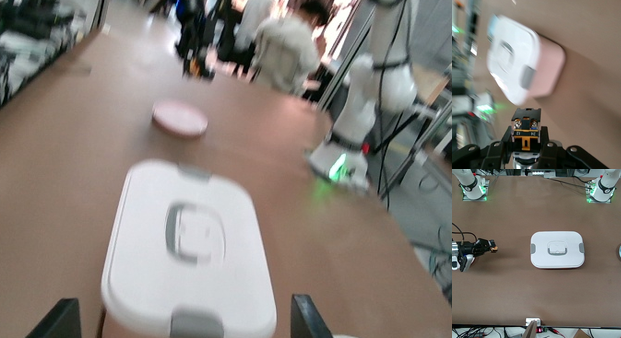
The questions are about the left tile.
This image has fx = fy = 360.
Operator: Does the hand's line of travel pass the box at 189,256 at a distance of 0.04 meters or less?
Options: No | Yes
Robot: No
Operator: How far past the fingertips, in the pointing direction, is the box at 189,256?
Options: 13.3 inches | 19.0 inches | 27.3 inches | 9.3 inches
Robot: 13.3 inches
